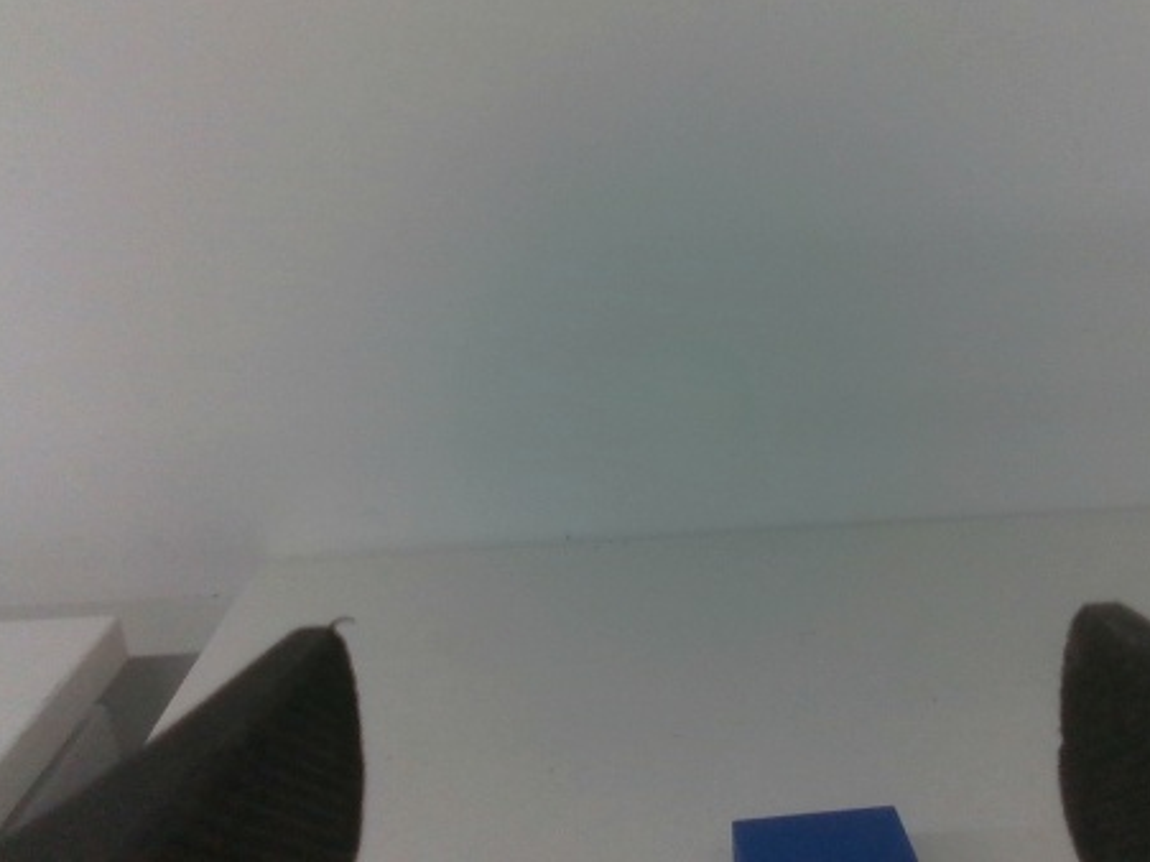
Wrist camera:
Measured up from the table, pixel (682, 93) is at 24.2 centimetres.
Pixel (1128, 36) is 26.0 centimetres above the table.
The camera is 29.1 centimetres above the table.
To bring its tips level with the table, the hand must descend 22.2 centimetres.
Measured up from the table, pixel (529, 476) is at 3.9 centimetres.
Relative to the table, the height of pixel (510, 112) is 23.6 centimetres.
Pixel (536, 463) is 4.7 centimetres above the table.
